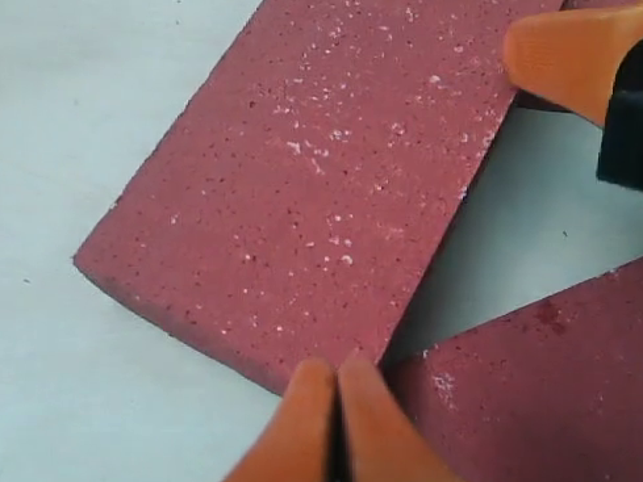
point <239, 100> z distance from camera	0.255 m.
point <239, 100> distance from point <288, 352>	0.102 m.
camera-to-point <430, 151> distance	0.252 m.
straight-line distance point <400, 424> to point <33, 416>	0.215 m.
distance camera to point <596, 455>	0.246 m.
